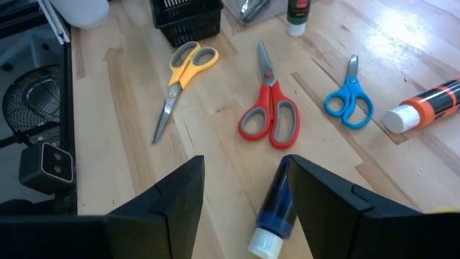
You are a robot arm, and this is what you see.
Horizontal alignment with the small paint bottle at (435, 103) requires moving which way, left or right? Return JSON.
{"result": "right"}
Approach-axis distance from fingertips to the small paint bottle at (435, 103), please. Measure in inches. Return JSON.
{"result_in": 5.7}
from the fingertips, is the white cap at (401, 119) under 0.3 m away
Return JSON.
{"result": true}
